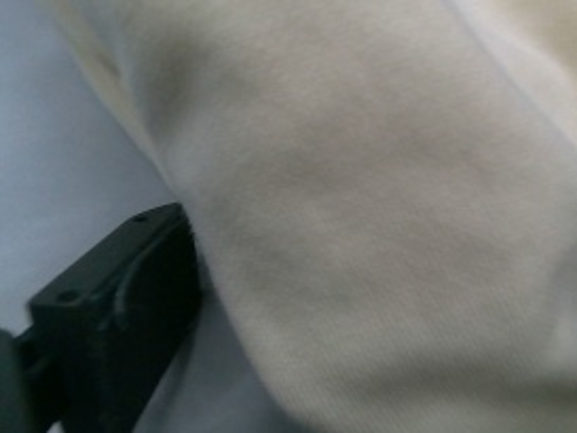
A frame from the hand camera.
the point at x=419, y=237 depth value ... 2.3in
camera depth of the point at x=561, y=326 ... 2.4in
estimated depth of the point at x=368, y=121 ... 2.3in
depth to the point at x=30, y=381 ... 2.6in
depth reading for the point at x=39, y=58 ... 5.1in
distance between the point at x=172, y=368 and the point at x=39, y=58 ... 3.7in
